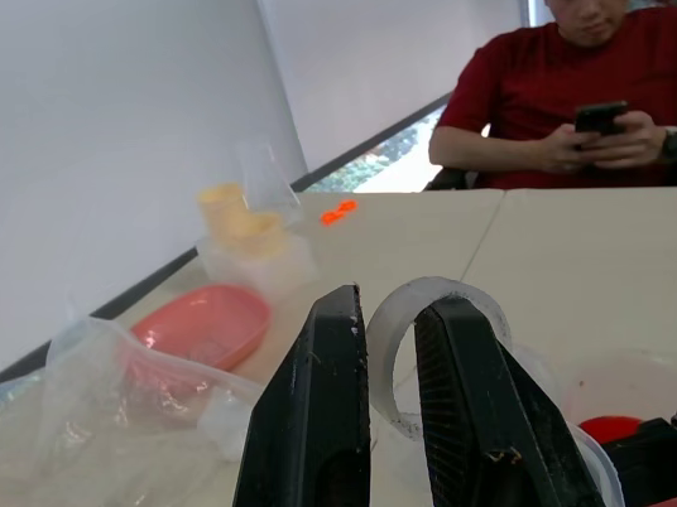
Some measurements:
Question: Let me know how far beyond pixel (17, 505) pixel (647, 11) sits along the viewing direction. Tell me briefly.
Answer: Estimated 67.6 centimetres.

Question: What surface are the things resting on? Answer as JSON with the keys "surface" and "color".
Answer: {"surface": "table", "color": "cream"}

Question: How far does the red shirt located at (593, 82) lie from the point of view of this shot? Tell me briefly.
Answer: 97.1 centimetres from the camera.

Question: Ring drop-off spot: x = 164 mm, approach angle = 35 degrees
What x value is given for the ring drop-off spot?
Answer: The x value given for the ring drop-off spot is 164 mm.

Question: Distance of pixel (17, 505) relative to the red shirt located at (593, 82)? Tell me briefly.
Answer: 108.0 centimetres

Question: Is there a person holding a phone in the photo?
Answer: Yes, a person across the table is holding a phone.

Question: Distance from the point located at (387, 346) to pixel (647, 11)? Tell me briefly.
Answer: They're about 119.3 centimetres apart.

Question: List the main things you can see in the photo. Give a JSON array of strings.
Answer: ["black gripper fingers", "white ring", "pinkish-red bowl", "clear plastic bag", "yellow cups", "small orange object", "table", "person", "phone"]

